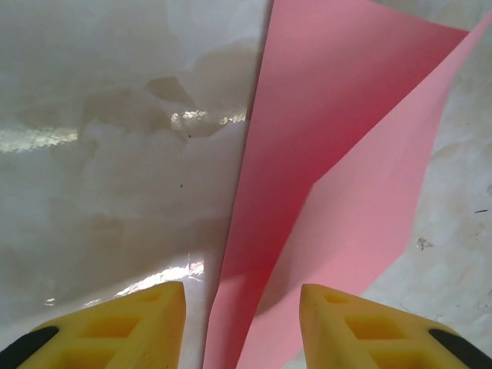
How far does the pink paper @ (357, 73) lie from the point of view of this shot? A rough figure will do.
12 centimetres.
Shift needed to aim at the pink paper, excluding any forward motion? A rough figure will do.
Right: 4 centimetres, up: 6 centimetres.
